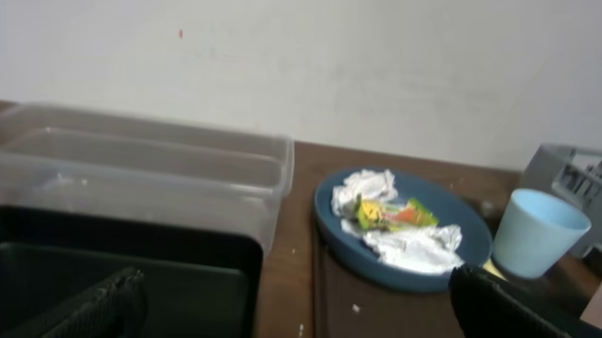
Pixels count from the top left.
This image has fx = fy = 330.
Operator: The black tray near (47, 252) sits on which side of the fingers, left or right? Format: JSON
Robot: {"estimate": "left"}
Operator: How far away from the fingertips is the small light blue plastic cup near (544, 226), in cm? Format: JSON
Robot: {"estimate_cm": 35.7}
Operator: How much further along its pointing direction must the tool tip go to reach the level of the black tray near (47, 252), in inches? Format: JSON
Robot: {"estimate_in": 6.9}
